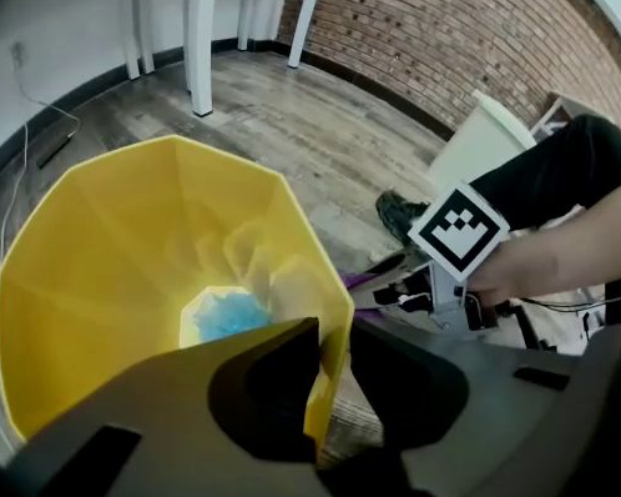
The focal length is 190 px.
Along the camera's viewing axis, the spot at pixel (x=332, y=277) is 10.4 cm out.
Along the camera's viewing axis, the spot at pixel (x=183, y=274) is 17.6 cm out.
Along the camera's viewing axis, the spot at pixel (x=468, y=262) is 12.4 cm out.
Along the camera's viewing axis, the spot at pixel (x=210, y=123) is 53.6 cm out.
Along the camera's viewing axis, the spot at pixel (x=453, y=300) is 13.9 cm out.
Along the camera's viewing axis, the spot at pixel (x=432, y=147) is 86.1 cm out.
